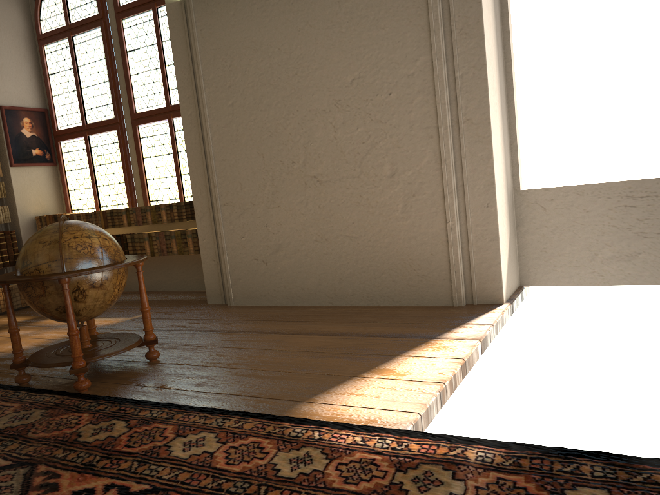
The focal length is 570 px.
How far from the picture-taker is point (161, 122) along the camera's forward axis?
29.4 ft

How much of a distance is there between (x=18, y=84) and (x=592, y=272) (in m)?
9.38

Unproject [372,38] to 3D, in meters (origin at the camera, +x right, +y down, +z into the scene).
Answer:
(0.46, -2.36, 6.13)

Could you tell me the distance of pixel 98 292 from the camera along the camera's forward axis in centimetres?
484

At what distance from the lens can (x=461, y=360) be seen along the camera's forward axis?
4395 mm

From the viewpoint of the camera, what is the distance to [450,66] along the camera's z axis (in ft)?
19.3

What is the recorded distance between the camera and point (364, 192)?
6468 millimetres

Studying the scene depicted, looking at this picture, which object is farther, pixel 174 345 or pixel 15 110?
pixel 15 110

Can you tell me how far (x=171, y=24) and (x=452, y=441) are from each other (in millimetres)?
6570

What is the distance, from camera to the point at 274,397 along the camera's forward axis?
404 centimetres

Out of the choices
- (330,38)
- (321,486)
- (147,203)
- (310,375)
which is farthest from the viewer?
(147,203)

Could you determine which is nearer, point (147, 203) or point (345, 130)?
point (345, 130)

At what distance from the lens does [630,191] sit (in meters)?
6.11

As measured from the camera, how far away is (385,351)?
484 centimetres

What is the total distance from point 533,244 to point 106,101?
7.11 m

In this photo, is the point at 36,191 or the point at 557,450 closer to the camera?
the point at 557,450

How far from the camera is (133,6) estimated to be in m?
8.77

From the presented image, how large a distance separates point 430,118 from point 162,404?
386 cm

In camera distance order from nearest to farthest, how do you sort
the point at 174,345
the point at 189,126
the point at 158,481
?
the point at 158,481
the point at 174,345
the point at 189,126

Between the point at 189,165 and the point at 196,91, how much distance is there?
98 cm

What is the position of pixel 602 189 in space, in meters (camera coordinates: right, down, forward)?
(2.98, -0.75, 6.23)

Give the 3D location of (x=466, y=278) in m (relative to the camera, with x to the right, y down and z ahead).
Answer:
(1.48, 0.21, 6.17)

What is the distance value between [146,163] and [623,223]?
6.96m
